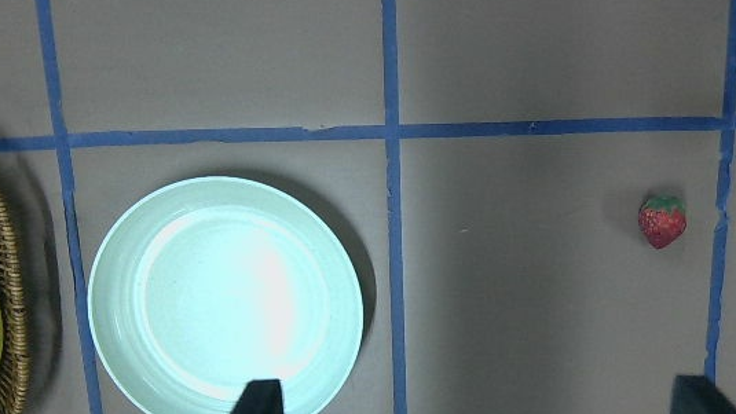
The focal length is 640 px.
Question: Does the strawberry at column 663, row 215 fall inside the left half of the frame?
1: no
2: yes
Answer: 1: no

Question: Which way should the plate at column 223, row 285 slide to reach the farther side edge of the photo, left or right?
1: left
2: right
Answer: 2: right

